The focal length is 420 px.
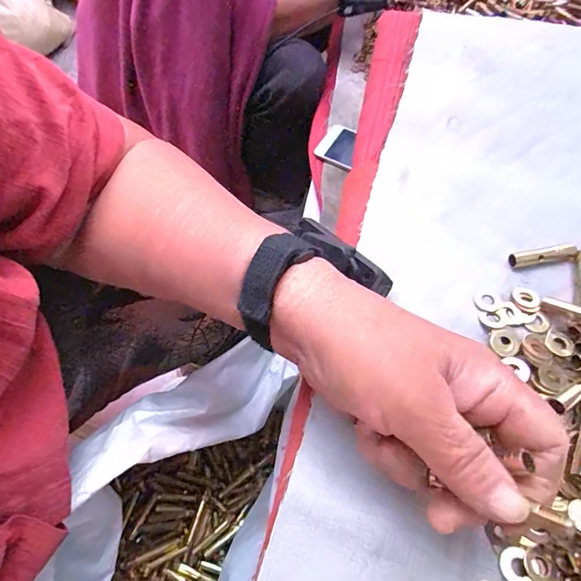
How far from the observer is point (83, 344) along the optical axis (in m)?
0.331

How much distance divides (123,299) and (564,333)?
1.009ft

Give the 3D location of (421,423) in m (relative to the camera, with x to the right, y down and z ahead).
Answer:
(0.051, 0.052, 0.164)

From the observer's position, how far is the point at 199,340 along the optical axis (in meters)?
0.367

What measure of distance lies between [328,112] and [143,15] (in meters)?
0.351

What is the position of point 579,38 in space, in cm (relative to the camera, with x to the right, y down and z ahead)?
(26.2, -22.8, 38.0)

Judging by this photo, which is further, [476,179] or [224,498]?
[224,498]

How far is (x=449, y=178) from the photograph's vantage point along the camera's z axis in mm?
320

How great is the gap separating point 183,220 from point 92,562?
0.334 metres

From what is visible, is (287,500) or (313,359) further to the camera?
(287,500)

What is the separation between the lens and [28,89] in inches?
8.70

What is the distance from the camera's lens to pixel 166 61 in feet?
2.348

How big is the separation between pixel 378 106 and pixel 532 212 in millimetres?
152

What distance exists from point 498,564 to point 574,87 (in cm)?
37.5

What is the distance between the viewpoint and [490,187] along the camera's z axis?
321 millimetres

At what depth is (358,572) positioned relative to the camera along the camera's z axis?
0.206 metres

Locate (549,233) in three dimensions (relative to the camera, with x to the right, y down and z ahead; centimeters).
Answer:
(18.6, -4.1, 30.1)

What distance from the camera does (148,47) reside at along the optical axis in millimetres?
718

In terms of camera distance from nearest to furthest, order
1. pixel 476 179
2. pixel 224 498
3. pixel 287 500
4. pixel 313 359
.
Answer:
pixel 313 359 → pixel 287 500 → pixel 476 179 → pixel 224 498

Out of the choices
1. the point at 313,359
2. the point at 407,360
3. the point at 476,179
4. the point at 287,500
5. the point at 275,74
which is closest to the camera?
the point at 407,360

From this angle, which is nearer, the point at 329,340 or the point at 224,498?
the point at 329,340

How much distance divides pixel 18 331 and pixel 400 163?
10.80 inches

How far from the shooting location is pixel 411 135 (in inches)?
13.12
